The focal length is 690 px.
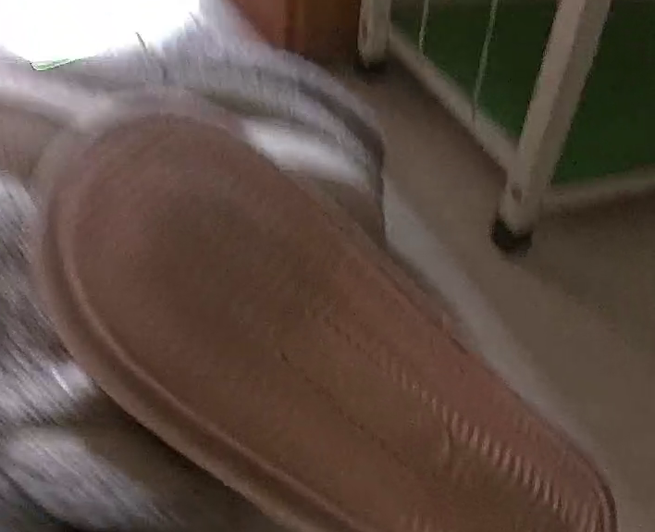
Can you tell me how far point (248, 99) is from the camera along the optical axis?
26.5cm

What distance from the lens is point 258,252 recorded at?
0.243 meters

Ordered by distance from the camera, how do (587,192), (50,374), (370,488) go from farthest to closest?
1. (587,192)
2. (370,488)
3. (50,374)

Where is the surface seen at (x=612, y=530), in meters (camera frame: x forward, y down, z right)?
(0.235, 0.099, 0.111)

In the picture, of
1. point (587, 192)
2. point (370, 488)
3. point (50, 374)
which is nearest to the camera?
point (50, 374)

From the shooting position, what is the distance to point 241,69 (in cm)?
28.1

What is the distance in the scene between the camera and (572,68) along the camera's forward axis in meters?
0.250

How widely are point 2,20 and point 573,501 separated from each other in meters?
0.538

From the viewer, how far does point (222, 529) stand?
234 mm

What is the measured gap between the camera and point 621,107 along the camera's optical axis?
357 mm

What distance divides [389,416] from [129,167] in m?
0.137

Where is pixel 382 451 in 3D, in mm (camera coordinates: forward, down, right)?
(257, 71, 21)

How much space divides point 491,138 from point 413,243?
0.066 meters

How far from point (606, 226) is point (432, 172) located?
0.099 m

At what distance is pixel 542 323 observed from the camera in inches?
12.06

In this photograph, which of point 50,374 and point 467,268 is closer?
point 50,374

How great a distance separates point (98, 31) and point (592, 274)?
1.262 ft

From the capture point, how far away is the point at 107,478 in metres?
0.184

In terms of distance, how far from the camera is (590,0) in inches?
8.91

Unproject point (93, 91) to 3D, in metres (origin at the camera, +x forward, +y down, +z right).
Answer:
(0.257, -0.072, -0.092)

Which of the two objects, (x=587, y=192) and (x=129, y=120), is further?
(x=587, y=192)

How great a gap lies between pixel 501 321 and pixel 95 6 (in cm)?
41.3
